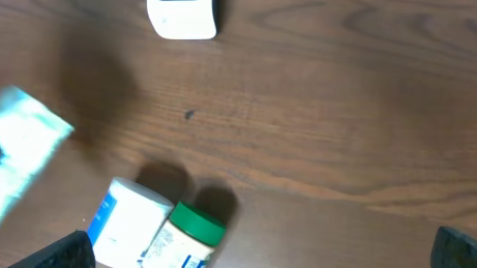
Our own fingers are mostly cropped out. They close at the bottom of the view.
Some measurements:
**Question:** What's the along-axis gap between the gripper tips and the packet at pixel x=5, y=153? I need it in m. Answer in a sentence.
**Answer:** In the pointing direction, the distance still to close between the jaws and the packet at pixel x=5, y=153 is 0.229 m.

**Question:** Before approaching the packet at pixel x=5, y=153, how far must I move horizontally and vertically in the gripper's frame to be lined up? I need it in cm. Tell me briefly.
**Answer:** Move 25.9 cm to the left and 8.7 cm down.

